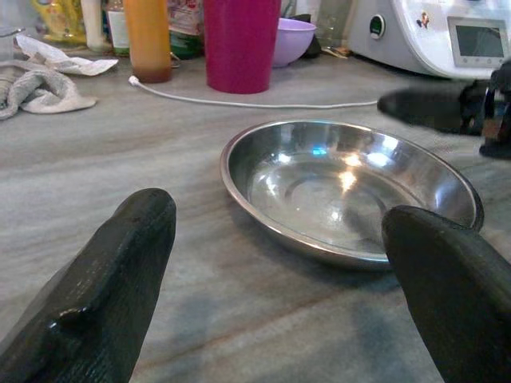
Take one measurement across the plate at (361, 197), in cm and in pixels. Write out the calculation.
Actual span ≈ 13.9 cm
Edge pixels: (220, 169), (482, 222)
Apparent span = √((482 - 220)² + (222 - 169)²) = 267 px
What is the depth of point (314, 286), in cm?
15.6
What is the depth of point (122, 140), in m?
0.27
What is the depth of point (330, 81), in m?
0.47
